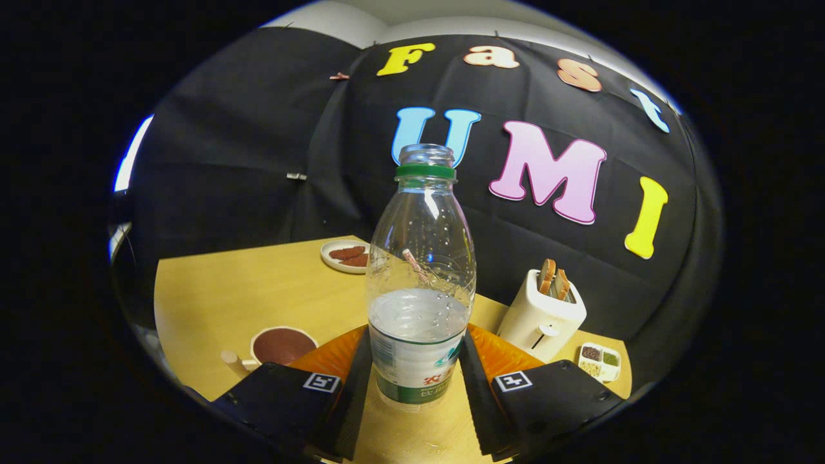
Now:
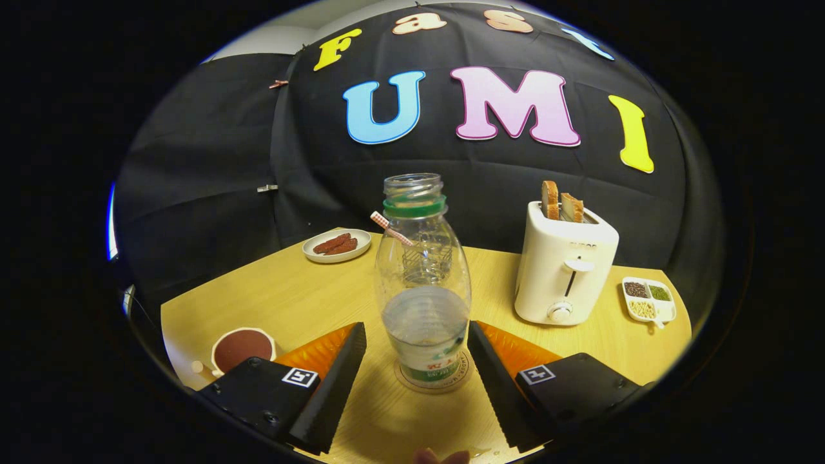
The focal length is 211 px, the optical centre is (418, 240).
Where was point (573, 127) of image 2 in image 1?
[593, 206]
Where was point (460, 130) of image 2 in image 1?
[493, 185]
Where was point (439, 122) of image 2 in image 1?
[477, 171]
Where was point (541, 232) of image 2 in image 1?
[529, 300]
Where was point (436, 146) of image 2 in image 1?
[466, 193]
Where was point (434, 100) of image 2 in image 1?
[480, 148]
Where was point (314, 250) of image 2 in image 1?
[330, 254]
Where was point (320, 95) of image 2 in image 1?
[375, 104]
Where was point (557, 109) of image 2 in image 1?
[586, 185]
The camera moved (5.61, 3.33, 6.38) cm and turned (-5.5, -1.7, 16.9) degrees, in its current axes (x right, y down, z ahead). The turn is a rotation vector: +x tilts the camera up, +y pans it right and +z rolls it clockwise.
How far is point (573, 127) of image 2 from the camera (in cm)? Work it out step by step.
In image 1: (593, 206)
Lens distortion: too large to triangulate
Depth by eye ≈ 35.0 cm
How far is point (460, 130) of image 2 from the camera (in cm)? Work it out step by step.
In image 1: (493, 185)
Lens distortion: too large to triangulate
Depth by eye ≈ 49.0 cm
